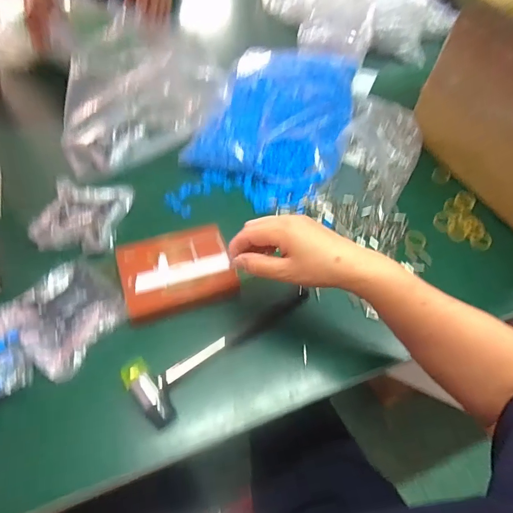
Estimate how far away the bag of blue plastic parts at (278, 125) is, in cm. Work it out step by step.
Opposite edges: (316, 53), (257, 195)
Actual size ≈ 27.7 cm
Size in pixels = √((316 − 257)² + (195 − 53)²) = 154 px
Focal length ≈ 370 px
Distance from the camera = focal length × actual size / size in pixels = 370 × 27.7 / 154 = 66.6 cm
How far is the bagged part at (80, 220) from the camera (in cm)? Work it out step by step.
Opposite edges: (28, 237), (134, 192)
Actual size ≈ 16.5 cm
Size in pixels = √((134 − 28)² + (237 − 192)²) = 115 px
Distance from the camera = focal length × actual size / size in pixels = 370 × 16.5 / 115 = 53.1 cm
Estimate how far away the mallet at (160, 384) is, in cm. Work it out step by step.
Opposite edges: (153, 423), (304, 288)
Actual size ≈ 24.3 cm
Size in pixels = √((304 − 153)² + (423 − 288)²) = 203 px
Distance from the camera = focal length × actual size / size in pixels = 370 × 24.3 / 203 = 44.3 cm
